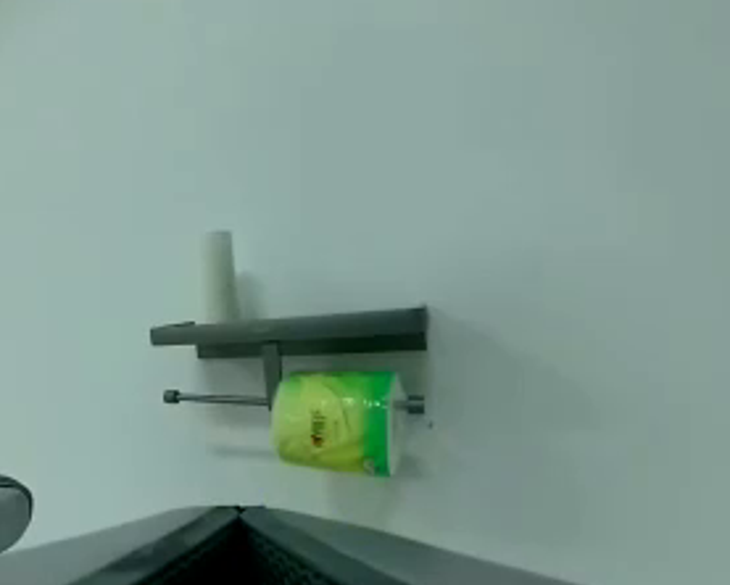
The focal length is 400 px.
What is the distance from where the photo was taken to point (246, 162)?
46.5 centimetres

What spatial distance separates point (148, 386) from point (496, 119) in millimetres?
537

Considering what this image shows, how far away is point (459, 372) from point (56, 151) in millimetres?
700

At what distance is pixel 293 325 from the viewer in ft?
1.17

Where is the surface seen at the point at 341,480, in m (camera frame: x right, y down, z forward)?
(-0.019, 0.212, 0.428)

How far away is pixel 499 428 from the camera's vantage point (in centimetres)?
40.4

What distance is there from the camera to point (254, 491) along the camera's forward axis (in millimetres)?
445

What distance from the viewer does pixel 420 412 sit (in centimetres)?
41.4

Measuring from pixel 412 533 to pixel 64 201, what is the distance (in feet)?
2.27

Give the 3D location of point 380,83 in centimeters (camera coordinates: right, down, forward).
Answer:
(2.7, -23.9, 44.0)

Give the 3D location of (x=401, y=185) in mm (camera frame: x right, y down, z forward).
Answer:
(42, -114, 432)

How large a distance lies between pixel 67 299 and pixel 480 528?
651 millimetres

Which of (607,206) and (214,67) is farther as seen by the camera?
(214,67)

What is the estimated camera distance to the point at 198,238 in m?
0.47

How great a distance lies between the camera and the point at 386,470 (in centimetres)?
32.4

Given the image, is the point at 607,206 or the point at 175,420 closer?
the point at 607,206

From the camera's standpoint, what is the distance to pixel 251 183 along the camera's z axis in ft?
1.52

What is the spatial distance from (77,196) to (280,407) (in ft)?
1.58

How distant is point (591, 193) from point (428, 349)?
9.00 inches

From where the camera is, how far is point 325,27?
0.45 m
